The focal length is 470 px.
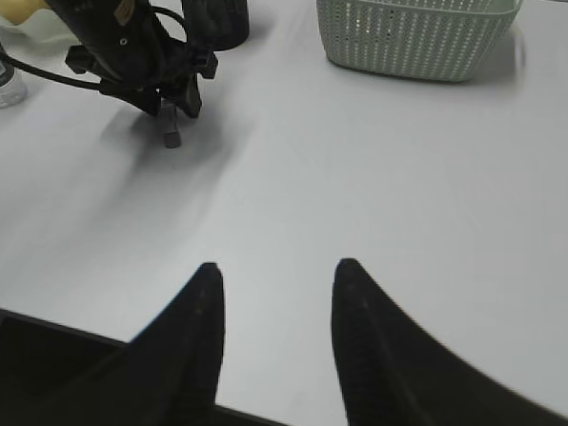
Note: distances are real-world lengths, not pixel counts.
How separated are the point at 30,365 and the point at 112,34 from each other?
3.021ft

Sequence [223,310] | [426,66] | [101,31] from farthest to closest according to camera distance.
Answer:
[426,66] > [101,31] > [223,310]

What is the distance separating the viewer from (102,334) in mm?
346

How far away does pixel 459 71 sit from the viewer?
486mm

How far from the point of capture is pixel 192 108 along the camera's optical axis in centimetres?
45.1

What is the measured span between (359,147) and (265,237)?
136 millimetres

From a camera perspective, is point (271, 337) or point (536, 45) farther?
point (536, 45)

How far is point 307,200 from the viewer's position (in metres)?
0.413

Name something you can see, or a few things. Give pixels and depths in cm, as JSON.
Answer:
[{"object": "pen holder", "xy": [215, 13], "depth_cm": 51.6}]

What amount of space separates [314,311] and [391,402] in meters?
0.284

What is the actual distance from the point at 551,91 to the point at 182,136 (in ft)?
1.266

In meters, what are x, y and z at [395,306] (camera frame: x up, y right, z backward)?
(-0.019, 0.023, -0.096)

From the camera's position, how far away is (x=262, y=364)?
1.081 feet

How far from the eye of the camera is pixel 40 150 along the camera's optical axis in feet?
1.500

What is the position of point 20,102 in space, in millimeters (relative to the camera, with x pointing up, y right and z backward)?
(118, -280, -499)

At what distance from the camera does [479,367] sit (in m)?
0.324

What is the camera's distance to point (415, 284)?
0.362 metres

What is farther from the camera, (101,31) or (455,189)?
(455,189)
